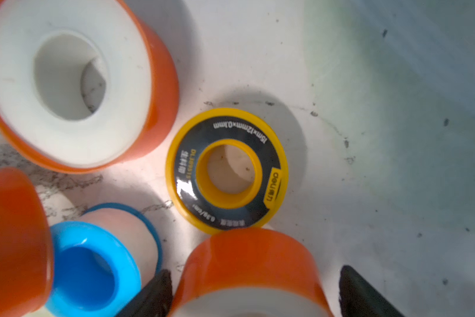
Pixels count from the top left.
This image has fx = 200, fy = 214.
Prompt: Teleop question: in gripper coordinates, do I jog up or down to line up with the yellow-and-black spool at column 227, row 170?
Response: up

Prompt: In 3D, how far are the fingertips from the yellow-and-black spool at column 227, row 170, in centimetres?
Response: 5

